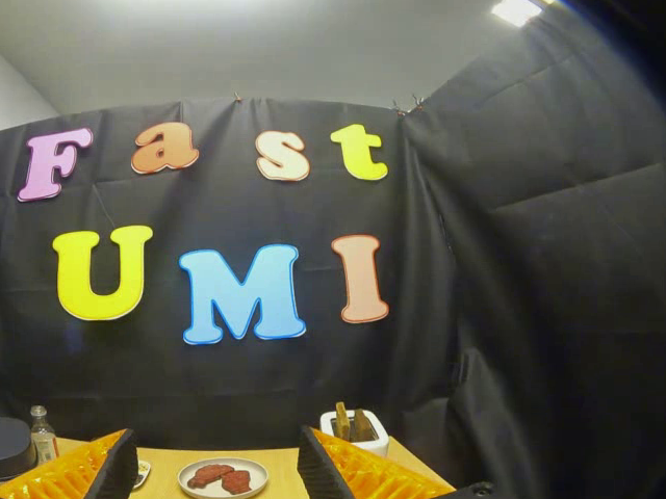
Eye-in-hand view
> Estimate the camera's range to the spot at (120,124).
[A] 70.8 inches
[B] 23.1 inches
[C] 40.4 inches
C
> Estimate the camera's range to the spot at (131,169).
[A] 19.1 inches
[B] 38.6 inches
B
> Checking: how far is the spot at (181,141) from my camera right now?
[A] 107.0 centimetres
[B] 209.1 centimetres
A
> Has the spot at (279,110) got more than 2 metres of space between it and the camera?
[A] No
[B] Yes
A
